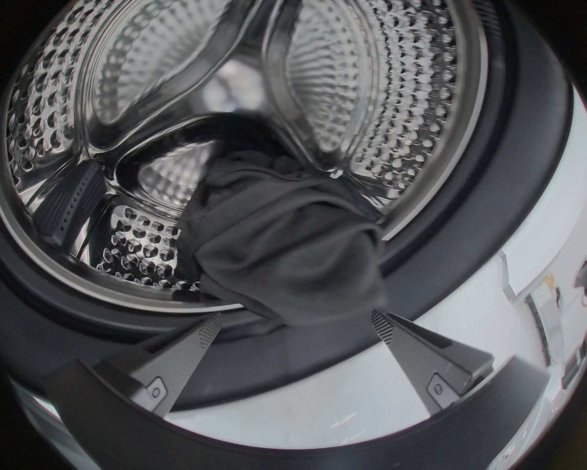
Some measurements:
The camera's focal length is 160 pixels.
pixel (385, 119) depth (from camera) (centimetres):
22.1
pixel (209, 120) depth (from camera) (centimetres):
16.9
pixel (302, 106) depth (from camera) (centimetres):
20.5
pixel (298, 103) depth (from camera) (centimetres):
19.9
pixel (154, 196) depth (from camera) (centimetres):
22.6
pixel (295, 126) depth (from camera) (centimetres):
22.4
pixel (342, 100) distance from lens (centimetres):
23.1
